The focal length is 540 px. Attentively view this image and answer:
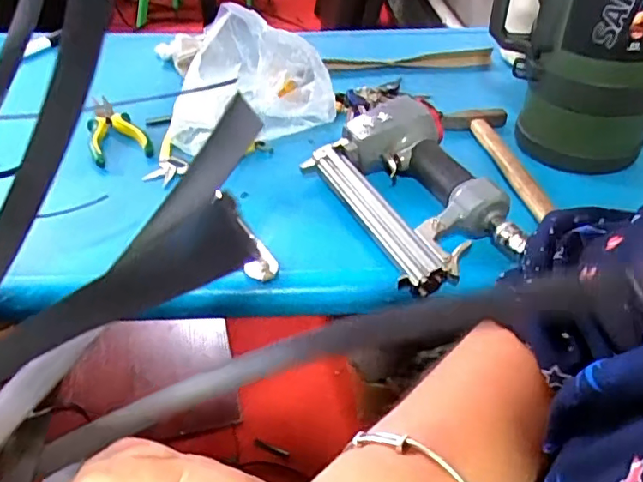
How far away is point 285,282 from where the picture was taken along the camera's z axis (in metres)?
0.506

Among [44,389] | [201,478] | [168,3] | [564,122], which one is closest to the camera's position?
[44,389]

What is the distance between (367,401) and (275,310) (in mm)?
457

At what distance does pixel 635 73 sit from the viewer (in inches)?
21.92

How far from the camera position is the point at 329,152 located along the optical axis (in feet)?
1.973

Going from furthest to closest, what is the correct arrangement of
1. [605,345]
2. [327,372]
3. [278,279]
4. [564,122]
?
[327,372]
[564,122]
[278,279]
[605,345]

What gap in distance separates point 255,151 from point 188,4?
90.15 inches

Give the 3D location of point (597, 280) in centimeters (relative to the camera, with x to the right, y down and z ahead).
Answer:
(14.3, 2.0, 28.0)

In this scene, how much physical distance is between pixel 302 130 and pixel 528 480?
0.520 meters

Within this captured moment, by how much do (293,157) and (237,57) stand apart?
0.146 m

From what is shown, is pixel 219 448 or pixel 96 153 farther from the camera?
pixel 219 448

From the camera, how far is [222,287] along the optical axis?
1.652 ft

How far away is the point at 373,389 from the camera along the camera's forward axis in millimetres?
888

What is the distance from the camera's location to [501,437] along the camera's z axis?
0.263 metres

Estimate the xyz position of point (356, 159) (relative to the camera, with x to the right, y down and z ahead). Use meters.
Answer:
(0.040, -0.094, 0.619)

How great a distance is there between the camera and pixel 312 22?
2686 millimetres

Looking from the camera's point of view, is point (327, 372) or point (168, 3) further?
point (168, 3)

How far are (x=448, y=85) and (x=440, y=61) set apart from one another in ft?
0.181

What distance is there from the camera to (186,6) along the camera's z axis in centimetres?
263.4

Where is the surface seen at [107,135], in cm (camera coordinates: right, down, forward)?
(-27.2, -13.5, 68.7)

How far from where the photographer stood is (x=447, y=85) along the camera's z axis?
81.8cm

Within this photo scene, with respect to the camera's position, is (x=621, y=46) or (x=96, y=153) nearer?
(x=621, y=46)

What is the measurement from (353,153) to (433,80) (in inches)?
11.56
